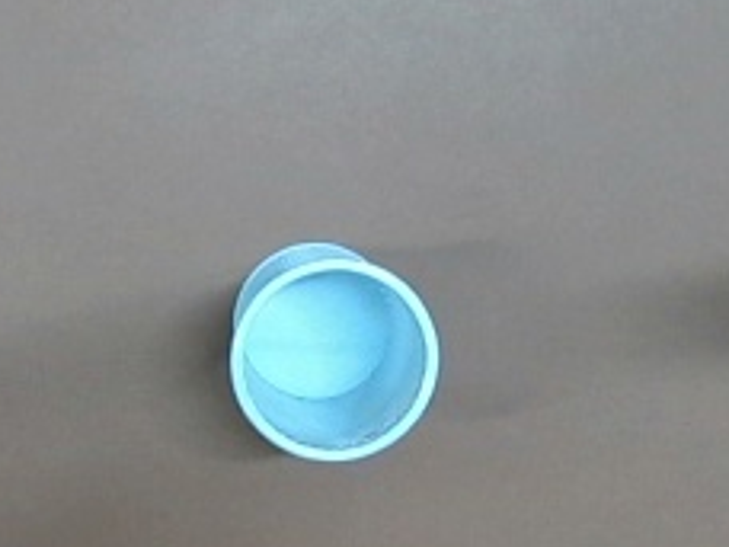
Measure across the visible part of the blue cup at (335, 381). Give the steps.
Actual size ≈ 9.5 cm
Edges: (335, 244), (335, 459)
Apparent size = 459 - 244 = 215 px
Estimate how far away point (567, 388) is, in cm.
63.7
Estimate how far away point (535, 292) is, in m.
0.628
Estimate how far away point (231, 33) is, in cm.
60.8
